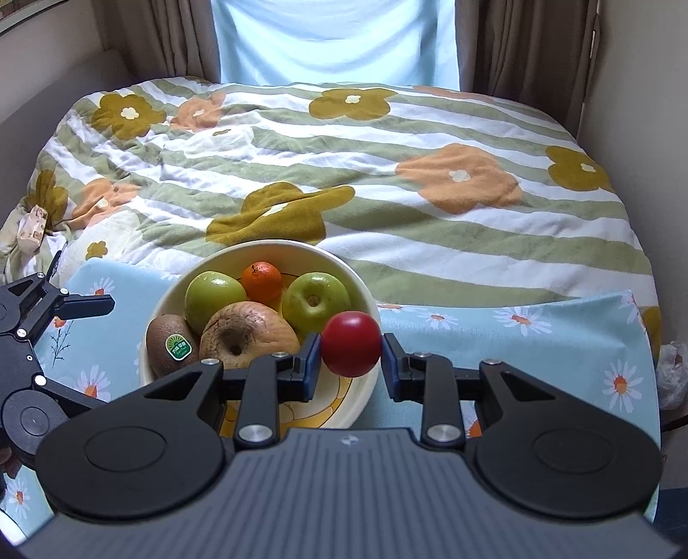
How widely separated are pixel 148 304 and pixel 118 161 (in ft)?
2.80

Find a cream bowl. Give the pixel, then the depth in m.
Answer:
(365, 292), 0.242 m

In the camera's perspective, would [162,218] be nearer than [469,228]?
No

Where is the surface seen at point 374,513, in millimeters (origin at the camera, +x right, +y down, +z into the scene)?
(4, 38, 38)

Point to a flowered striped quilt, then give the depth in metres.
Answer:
[387, 172], 0.695 metres

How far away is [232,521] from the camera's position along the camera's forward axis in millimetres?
34

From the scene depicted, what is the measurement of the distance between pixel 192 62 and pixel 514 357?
1647mm

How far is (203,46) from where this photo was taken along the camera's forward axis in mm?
1122

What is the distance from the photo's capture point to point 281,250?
280 mm

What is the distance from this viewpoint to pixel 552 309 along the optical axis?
10.93 inches

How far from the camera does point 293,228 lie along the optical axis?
22.60 inches

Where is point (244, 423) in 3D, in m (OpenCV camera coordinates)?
(-0.023, 0.034, 0.061)

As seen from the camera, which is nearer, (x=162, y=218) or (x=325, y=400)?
(x=325, y=400)

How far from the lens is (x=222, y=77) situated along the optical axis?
4.367ft

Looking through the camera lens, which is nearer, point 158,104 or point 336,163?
point 336,163

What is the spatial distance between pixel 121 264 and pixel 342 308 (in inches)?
11.90

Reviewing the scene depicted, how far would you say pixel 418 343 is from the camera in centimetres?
25.1

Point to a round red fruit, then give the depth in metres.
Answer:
[350, 342], 0.131 metres

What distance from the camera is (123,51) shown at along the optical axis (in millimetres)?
1014

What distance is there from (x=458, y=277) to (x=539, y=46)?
105.6cm
